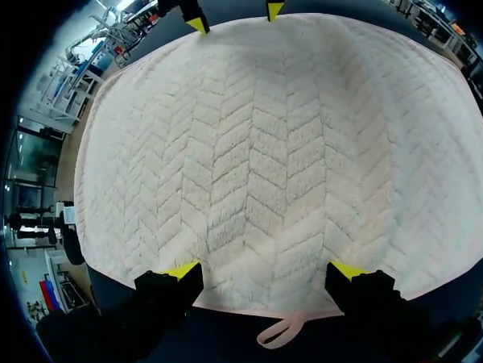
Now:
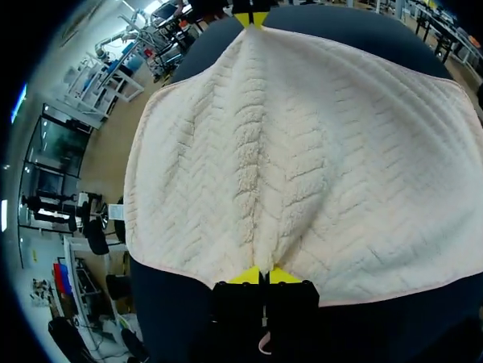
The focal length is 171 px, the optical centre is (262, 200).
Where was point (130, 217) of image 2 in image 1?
[79, 218]
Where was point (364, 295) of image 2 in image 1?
hidden
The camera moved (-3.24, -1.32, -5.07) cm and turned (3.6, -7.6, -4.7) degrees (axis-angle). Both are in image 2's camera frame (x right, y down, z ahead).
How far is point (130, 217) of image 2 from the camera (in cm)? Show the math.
In image 1: (79, 218)
Lens distortion: too large to triangulate
Depth by eye ≈ 22.8 cm
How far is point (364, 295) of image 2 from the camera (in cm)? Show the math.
In image 1: hidden, so can't triangulate
Depth by eye ≈ 11.3 cm
